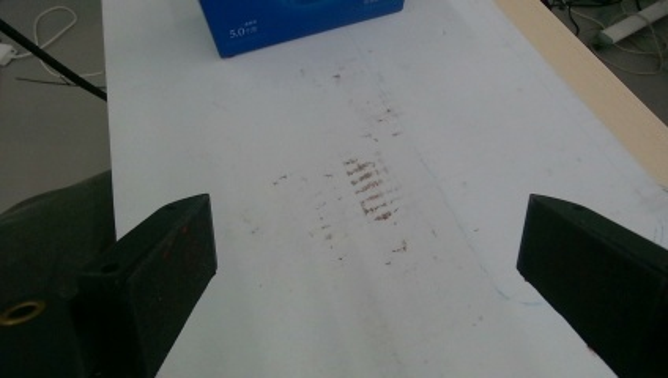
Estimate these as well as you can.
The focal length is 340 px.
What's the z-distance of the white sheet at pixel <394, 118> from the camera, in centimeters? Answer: 37 cm.
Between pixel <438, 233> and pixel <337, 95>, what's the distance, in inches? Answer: 7 in.
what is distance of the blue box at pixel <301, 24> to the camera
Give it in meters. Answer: 0.41 m.
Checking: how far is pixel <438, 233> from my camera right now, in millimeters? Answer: 312 mm.
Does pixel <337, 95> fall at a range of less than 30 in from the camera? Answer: Yes.
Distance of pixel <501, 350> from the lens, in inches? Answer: 11 in.
